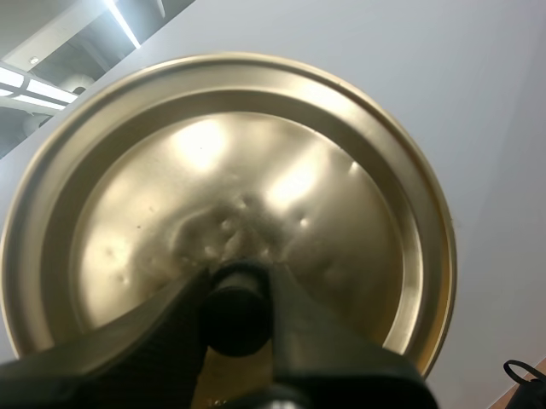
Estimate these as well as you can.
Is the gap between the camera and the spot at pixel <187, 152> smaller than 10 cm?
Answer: No
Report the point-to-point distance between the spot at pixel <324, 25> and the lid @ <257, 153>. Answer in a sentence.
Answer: The vector from the spot at pixel <324, 25> to the lid @ <257, 153> has a length of 31.9 cm.
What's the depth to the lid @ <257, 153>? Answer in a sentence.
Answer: In camera coordinates, the lid @ <257, 153> has a depth of 15.8 cm.
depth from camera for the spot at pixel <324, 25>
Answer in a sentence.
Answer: The depth at the spot at pixel <324, 25> is 40.3 cm.
